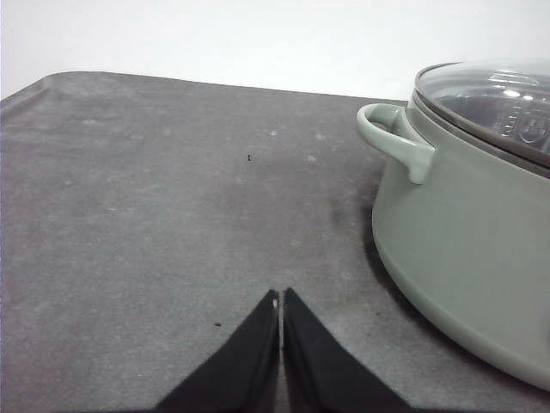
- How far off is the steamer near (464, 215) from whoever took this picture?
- 21.6 cm, roughly.
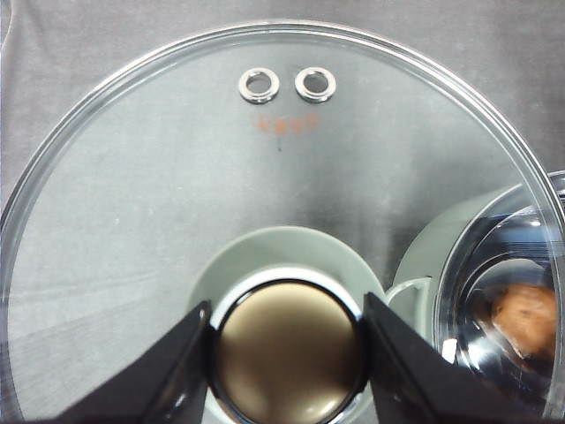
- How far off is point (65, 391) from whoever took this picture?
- 39.9 cm, roughly.
